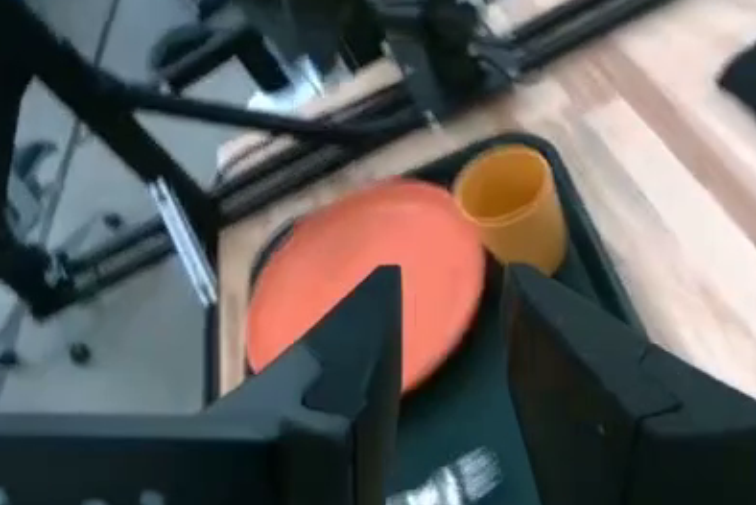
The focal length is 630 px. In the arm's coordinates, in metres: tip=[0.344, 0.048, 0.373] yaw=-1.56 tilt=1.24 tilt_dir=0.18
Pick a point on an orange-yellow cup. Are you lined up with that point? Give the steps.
Orange-yellow cup: at (503, 183)
Going straight down, the gripper lands: below the picture
Gap right in the picture ≈ -0.044 m
Gap up in the picture ≈ 0.336 m
Picture right, in the arm's axes = (cos(yaw), sin(yaw)) = (cos(-1.56), sin(-1.56)) = (0.011, -1.000)
Picture up, in the arm's axes = (-sin(yaw), cos(yaw)) = (1.000, 0.011)
Move = gap right × picture right + gap up × picture up = -0.044 × (0.011, -1.000) + 0.336 × (1.000, 0.011) = (0.336, 0.048) m
Goal = tip + move = (0.344, 0.048) + (0.336, 0.048) = (0.680, 0.096) m
Distance to move = √(0.336² + 0.048²) = 0.339 m
Lined up (within 0.02 m)? 0.339 ≥ 0.02, so no
